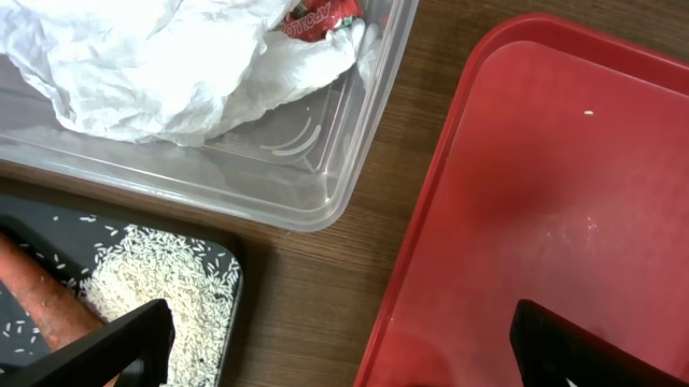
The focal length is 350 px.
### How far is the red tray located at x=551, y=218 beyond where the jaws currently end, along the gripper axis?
165 mm

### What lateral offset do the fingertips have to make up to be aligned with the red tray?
right 161 mm

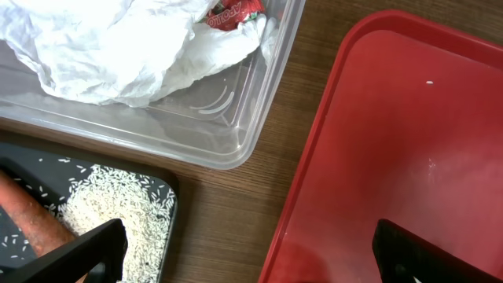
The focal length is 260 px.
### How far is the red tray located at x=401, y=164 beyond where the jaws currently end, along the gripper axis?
163 mm

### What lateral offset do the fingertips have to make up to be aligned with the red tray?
right 160 mm

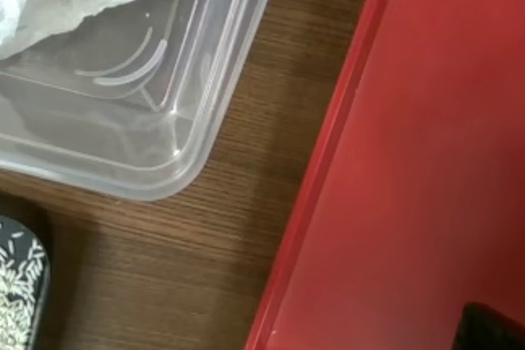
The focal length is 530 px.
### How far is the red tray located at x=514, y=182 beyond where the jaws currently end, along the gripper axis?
165 mm

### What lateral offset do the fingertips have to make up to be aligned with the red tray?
right 162 mm

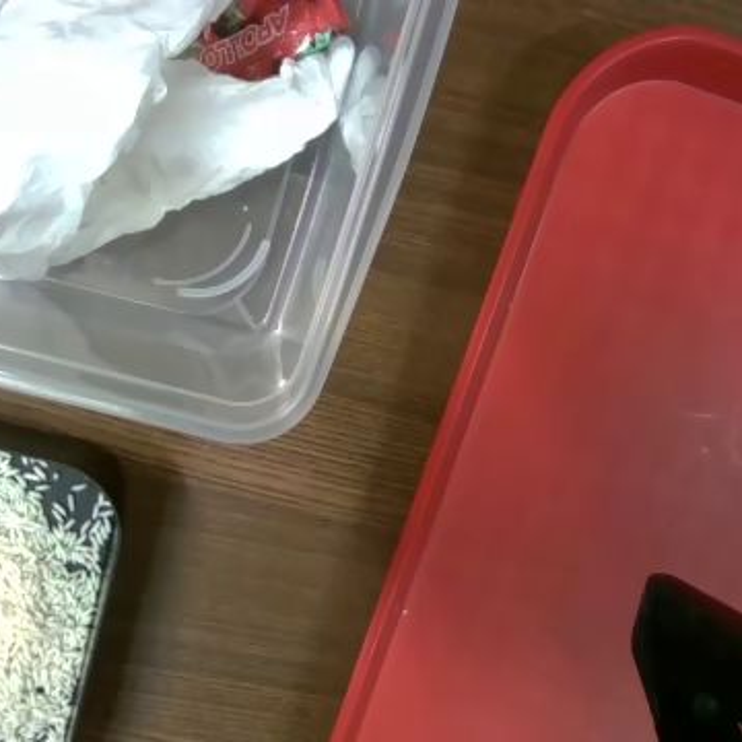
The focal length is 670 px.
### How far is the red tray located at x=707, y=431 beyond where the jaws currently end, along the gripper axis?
164 mm

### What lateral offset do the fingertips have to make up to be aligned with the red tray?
right 161 mm

